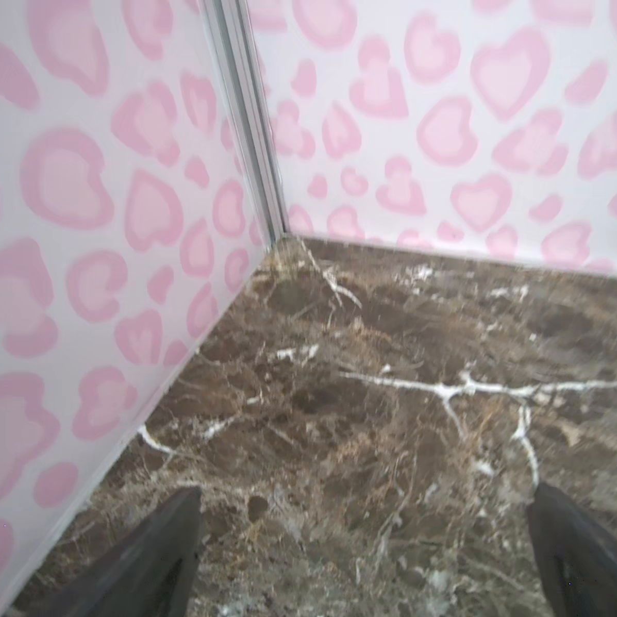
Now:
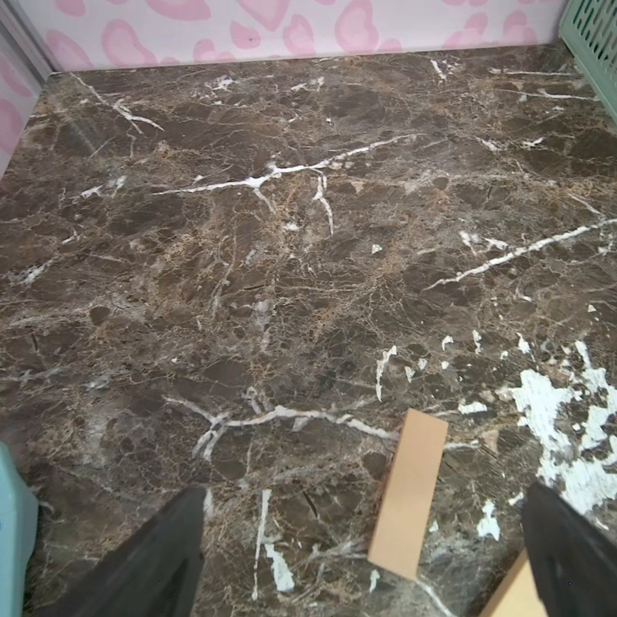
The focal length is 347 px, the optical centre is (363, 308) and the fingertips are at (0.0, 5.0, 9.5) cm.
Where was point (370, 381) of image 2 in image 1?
out of view
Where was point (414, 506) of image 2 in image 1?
out of view
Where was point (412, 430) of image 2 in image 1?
out of view
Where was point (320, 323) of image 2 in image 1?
out of view
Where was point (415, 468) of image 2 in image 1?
out of view
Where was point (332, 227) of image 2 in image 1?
[537, 487]
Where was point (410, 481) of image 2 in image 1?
out of view
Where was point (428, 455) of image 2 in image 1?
out of view
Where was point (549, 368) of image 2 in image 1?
out of view
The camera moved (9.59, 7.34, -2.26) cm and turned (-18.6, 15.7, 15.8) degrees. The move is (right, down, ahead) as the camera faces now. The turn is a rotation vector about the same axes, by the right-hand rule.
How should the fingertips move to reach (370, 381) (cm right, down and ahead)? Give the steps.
Match in image 1: out of view, so can't triangulate
Estimated depth ≈ 26.1 cm
Right of the camera ≈ 0.5 cm
Down from the camera ≈ 5.1 cm
Offset = (right, down, depth) - fingertips = (0.5, 5.1, 26.1) - (0.0, 5.0, 9.5) = (0.5, 0.1, 16.6) cm
Is that point where the fingertips would close? no
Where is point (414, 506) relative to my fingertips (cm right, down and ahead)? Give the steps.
Match in image 1: out of view, so can't triangulate
Estimated depth ≈ 21.4 cm
Right of the camera ≈ 3.1 cm
Down from the camera ≈ 11.4 cm
Offset = (right, down, depth) - fingertips = (3.1, 11.4, 21.4) - (0.0, 5.0, 9.5) = (3.1, 6.4, 11.9) cm
Is that point where the fingertips would close? no
